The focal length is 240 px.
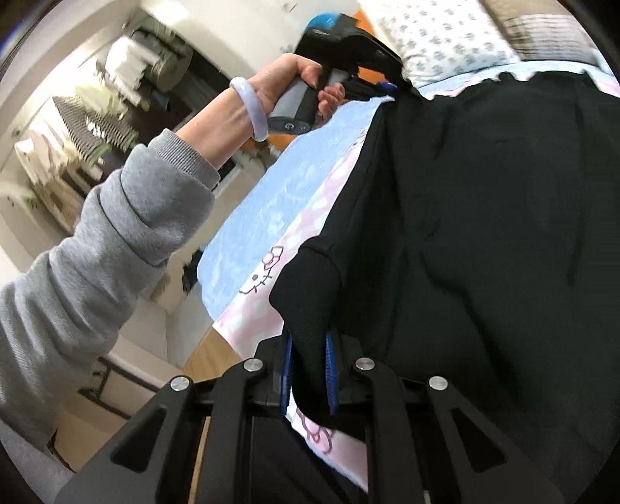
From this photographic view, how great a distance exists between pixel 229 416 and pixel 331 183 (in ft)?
1.614

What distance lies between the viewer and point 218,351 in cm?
128.1

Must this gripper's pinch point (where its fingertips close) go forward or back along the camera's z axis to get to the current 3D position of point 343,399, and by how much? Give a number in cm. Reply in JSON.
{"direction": "back", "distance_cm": 6.7}

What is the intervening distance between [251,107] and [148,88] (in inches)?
97.37

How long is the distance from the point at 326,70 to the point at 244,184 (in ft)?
8.619

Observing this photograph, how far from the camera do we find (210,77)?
2075 mm

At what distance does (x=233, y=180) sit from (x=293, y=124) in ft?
8.710

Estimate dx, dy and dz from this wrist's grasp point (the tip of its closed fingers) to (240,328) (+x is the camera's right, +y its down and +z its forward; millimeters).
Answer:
(-116, 82, 255)

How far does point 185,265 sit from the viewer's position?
2416 millimetres

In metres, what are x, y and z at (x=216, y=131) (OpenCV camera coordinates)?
(-0.072, -0.100, 0.160)

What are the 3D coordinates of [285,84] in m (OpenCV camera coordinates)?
(-0.019, -0.144, 0.160)

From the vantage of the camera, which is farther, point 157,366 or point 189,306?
point 189,306

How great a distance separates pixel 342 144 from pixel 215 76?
8.560 ft

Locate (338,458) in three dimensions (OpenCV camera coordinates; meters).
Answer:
(0.025, 0.168, 0.149)

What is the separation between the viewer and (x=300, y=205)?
528mm

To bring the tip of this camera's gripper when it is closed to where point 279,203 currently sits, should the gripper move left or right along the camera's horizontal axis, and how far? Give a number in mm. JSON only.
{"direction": "left", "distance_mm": 76}

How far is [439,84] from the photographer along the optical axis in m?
0.465

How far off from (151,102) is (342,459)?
2744 mm

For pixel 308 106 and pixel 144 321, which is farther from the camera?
pixel 144 321

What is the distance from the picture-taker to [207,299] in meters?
0.567

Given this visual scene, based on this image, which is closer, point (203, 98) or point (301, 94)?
point (301, 94)

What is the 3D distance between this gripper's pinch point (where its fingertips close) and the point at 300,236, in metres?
0.316

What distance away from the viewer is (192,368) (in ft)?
4.435

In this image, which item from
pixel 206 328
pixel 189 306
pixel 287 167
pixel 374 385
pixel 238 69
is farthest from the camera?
pixel 189 306

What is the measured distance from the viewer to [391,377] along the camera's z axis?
0.067 metres

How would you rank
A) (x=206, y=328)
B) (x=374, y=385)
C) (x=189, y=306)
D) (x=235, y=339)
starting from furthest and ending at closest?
(x=189, y=306) → (x=206, y=328) → (x=235, y=339) → (x=374, y=385)

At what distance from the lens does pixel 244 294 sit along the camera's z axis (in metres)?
0.447
